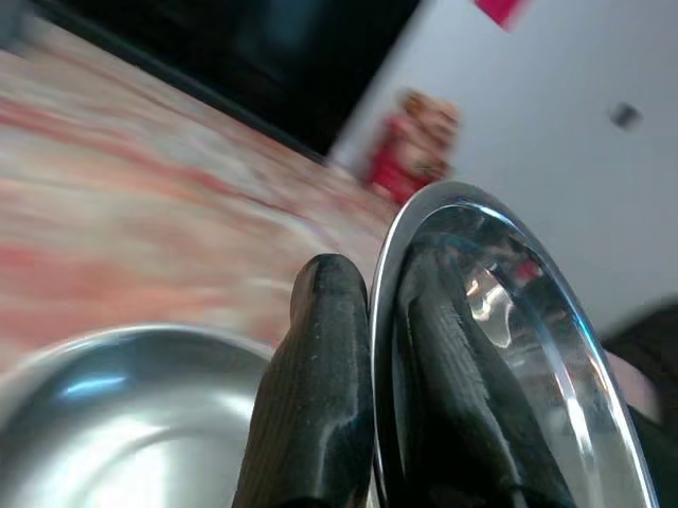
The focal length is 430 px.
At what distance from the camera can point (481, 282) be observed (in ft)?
0.571

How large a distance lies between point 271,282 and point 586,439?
0.958ft

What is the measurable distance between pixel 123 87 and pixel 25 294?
0.490 meters

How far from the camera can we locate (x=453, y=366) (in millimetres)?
62

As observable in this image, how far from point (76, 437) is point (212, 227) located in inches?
10.44

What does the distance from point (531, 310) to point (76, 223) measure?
0.315 meters

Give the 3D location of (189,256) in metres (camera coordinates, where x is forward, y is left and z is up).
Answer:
(0.367, 0.131, -0.004)

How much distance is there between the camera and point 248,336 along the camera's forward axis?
1.060 feet

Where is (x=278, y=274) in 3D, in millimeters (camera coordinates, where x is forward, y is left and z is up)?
(427, 64, -22)

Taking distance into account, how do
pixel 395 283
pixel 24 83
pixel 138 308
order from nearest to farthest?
pixel 395 283
pixel 138 308
pixel 24 83

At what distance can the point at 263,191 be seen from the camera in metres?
0.595

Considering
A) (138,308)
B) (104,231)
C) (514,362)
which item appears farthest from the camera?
(104,231)

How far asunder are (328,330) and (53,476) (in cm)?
17.8

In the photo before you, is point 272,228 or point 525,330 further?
point 272,228

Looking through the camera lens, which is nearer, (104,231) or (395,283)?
(395,283)

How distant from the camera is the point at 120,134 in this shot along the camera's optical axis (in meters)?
0.489

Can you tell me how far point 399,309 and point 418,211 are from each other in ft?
0.140

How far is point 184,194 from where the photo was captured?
458 mm

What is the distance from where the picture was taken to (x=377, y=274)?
85 mm

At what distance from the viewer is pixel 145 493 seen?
192mm

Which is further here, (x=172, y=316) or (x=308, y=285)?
(x=172, y=316)

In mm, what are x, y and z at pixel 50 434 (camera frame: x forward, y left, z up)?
(182, 124, -78)

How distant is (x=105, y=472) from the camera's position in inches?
7.43
